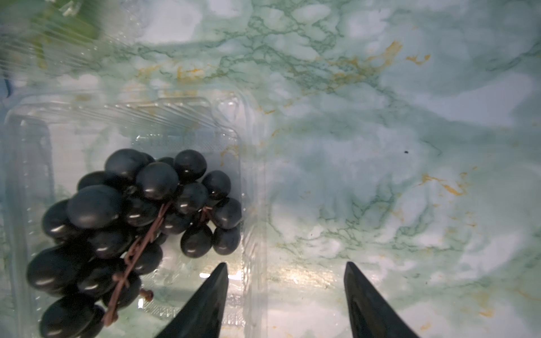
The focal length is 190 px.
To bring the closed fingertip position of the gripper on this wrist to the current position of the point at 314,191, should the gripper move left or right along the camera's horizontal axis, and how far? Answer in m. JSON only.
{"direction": "right", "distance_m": 0.023}

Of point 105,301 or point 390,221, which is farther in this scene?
point 390,221

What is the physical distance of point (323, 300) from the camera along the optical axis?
0.445ft

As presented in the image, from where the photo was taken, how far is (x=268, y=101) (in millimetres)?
132

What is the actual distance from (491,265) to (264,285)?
5.97 inches

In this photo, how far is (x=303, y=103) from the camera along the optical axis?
0.13 metres

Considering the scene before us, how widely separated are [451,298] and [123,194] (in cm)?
20.9

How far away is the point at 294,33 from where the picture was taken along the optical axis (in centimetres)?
12.8

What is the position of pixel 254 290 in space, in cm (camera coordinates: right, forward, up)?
(-2.0, 14.1, -8.7)

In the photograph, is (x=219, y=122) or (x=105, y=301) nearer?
(x=105, y=301)

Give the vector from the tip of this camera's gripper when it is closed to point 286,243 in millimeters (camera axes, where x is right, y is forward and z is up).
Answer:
(4, 41, -2)

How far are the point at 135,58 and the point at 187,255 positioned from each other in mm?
139

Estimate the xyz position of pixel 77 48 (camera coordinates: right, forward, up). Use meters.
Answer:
(-0.157, 0.146, 0.084)

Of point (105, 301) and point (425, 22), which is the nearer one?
point (105, 301)

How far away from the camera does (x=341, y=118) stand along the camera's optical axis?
0.13 meters

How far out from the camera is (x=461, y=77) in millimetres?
118

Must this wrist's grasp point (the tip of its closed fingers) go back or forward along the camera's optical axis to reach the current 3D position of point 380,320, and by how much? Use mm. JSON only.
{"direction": "back", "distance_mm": 36}

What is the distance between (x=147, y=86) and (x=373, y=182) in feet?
0.58

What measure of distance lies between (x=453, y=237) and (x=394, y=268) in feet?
0.14

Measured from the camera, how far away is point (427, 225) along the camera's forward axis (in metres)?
0.12

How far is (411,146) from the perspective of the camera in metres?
0.12

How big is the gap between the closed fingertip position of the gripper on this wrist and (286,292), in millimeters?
56

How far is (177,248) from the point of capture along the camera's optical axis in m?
0.15

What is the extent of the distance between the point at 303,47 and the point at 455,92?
100 millimetres

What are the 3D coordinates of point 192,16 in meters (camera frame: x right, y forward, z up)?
(-0.063, 0.134, 0.099)
